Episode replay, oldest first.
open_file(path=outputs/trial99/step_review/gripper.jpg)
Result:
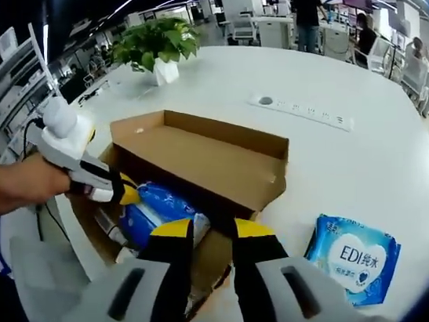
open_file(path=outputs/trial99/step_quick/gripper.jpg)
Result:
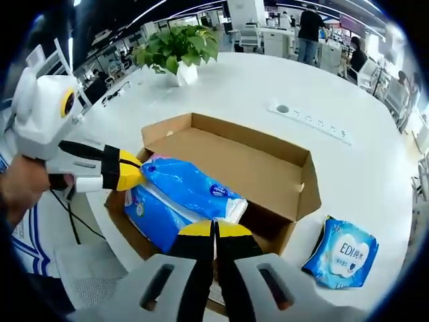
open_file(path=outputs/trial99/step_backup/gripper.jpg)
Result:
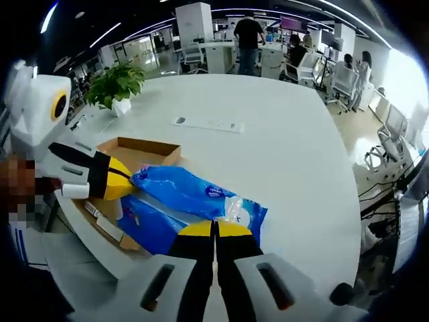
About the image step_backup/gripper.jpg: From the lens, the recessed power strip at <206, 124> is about 20.5 inches away.
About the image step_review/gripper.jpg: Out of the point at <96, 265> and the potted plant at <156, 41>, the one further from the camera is the potted plant at <156, 41>.
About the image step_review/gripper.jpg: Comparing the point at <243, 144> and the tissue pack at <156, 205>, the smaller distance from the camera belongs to the tissue pack at <156, 205>.
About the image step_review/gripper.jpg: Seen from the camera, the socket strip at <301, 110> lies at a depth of 14.5 inches.
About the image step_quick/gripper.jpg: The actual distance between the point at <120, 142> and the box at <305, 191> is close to 22.9 inches.
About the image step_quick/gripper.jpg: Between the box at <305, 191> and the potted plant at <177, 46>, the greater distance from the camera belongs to the potted plant.
